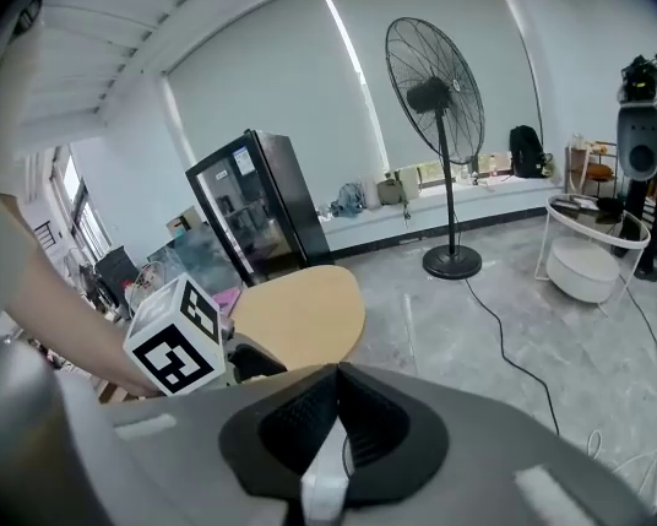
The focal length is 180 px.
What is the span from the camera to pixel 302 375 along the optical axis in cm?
8.5

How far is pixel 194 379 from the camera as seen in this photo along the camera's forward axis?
0.120 meters

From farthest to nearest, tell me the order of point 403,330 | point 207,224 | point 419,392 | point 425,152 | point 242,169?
point 207,224 > point 425,152 > point 403,330 > point 242,169 > point 419,392

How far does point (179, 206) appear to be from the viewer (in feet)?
5.466

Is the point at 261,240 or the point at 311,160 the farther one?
the point at 311,160

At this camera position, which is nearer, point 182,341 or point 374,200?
point 182,341

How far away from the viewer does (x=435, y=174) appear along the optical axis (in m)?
1.479

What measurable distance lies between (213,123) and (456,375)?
2.522 meters

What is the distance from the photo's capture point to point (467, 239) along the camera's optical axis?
1317 millimetres

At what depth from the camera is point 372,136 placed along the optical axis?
1380 mm

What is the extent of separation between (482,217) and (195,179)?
6.777 feet

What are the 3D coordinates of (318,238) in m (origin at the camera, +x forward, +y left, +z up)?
(1.132, 0.064, 0.150)

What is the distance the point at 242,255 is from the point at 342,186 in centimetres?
111.0

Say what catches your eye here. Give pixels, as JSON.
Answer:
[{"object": "standing fan", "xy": [439, 92]}]

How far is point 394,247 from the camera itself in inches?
63.43

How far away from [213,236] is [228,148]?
4.290 feet

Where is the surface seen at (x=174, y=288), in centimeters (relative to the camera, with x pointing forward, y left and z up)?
(14.1, 14.0, -2.2)

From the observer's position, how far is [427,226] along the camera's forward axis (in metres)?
1.468
